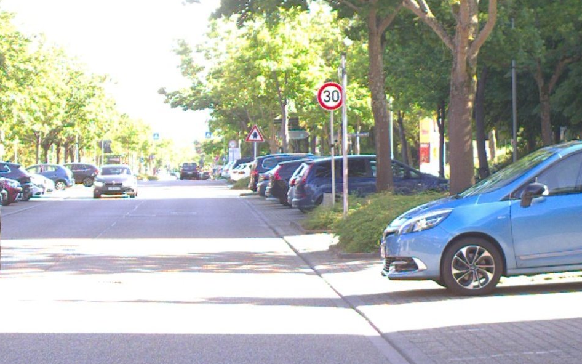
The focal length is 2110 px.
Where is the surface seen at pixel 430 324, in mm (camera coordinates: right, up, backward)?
(1319, -1344, -19997)

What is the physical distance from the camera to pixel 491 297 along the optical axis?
2301 centimetres

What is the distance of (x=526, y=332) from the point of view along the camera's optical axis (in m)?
18.4

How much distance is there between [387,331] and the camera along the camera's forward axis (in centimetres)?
1995

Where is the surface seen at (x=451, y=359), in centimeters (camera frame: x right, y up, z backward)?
(126, -139, -1665)

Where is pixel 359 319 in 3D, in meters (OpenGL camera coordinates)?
(0.69, -1.36, -21.10)

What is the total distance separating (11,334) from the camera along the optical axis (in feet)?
61.0

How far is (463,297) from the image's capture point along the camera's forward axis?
23.2 meters

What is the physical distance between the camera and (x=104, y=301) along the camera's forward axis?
23.2m

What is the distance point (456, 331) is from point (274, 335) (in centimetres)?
164

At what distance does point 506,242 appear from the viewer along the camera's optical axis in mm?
23125

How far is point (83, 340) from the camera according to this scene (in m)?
18.1

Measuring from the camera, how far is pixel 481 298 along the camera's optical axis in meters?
22.9
